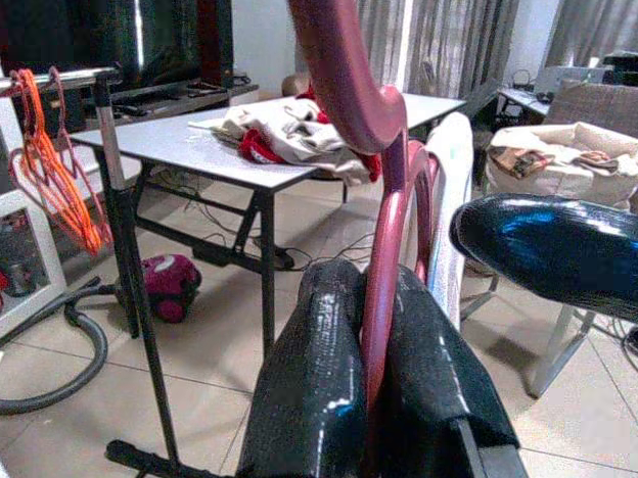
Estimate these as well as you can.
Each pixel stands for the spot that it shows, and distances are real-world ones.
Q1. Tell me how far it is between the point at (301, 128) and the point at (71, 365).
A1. 35.5 inches.

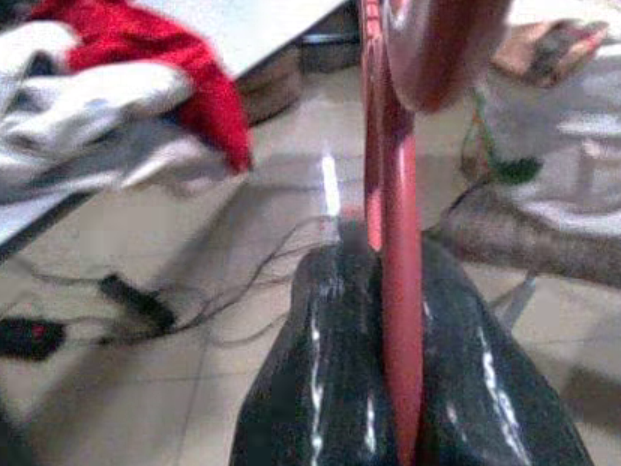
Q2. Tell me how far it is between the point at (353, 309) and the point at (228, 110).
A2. 22.0 inches.

